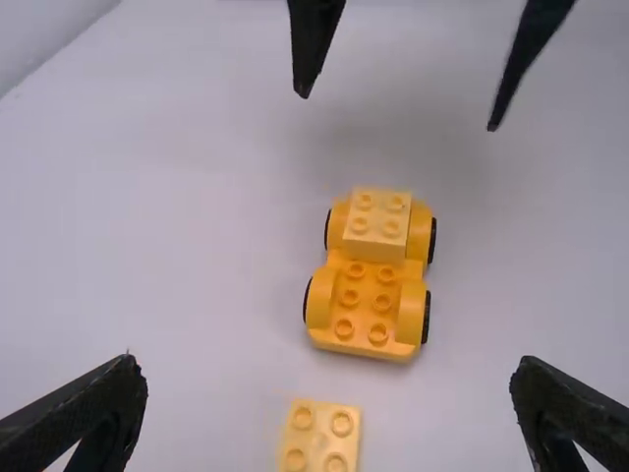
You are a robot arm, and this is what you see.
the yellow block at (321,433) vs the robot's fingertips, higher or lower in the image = lower
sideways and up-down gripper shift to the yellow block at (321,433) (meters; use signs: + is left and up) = [0.001, -0.066]
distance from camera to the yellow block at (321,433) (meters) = 0.155
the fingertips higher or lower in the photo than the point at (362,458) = higher
